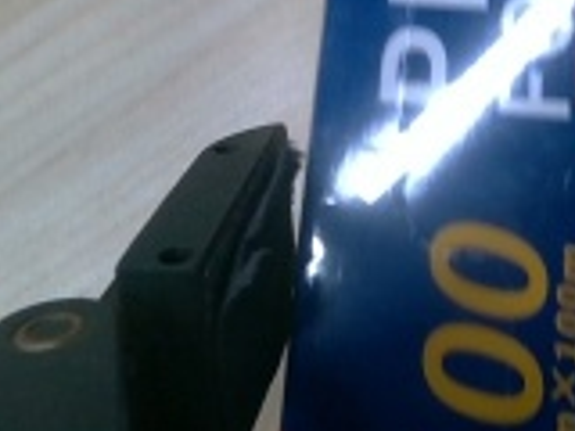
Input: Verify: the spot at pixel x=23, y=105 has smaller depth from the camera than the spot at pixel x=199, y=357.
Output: No
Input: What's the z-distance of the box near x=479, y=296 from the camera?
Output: I'd estimate 0.083 meters.
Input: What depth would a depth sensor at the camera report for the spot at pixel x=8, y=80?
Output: Looks like 0.156 meters.
